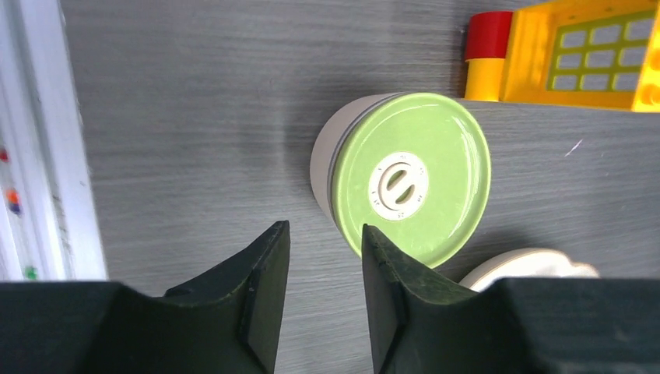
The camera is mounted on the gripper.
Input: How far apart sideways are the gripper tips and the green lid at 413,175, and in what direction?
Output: right 5.5 centimetres
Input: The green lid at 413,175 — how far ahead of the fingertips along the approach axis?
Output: 5.9 centimetres
